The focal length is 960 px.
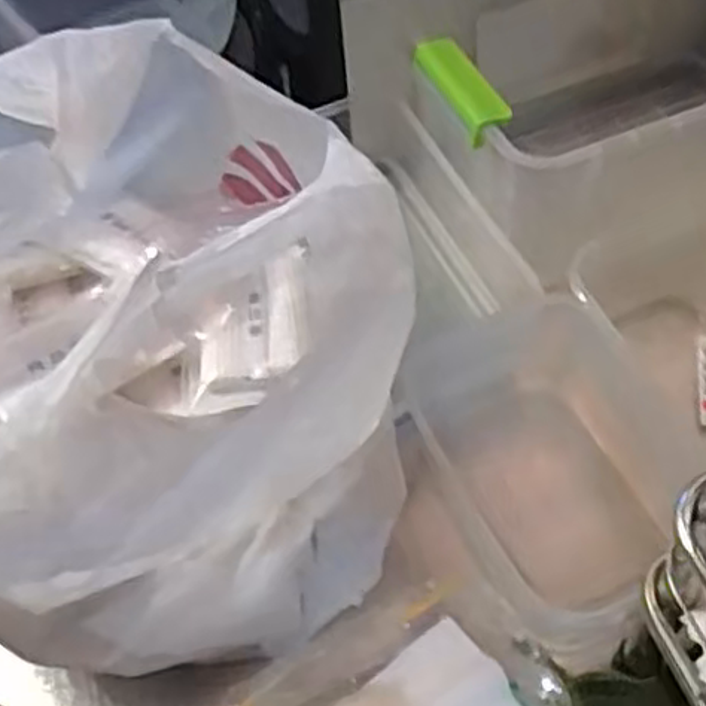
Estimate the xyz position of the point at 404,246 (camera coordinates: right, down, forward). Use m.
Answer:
(0.024, -0.049, 0.444)

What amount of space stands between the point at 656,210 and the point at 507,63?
181mm

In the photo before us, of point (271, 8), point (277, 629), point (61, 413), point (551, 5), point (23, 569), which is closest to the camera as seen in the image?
point (61, 413)

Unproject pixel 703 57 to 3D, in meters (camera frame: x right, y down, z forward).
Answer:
(0.319, -0.268, 0.853)

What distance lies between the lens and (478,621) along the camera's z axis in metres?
0.570

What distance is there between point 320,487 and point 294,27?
518 mm

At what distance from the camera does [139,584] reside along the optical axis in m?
0.514

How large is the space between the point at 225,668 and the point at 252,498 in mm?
178

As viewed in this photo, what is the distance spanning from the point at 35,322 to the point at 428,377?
248mm

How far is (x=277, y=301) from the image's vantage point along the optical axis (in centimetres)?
52.9

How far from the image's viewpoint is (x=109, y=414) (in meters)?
0.359

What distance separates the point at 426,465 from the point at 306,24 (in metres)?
0.424

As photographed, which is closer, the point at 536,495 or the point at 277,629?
the point at 277,629

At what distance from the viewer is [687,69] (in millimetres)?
857

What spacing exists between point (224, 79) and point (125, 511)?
0.266 m

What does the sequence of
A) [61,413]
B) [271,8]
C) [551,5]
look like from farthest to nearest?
[271,8]
[551,5]
[61,413]

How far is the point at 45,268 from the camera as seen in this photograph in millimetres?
610

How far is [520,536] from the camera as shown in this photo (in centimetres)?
62.3

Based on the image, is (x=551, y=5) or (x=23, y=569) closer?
(x=23, y=569)

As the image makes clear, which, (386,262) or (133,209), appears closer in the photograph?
(386,262)

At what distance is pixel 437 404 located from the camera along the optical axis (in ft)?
2.232

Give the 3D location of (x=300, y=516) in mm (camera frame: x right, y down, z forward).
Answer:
(-28, 89, 525)

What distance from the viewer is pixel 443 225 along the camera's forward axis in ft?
2.440
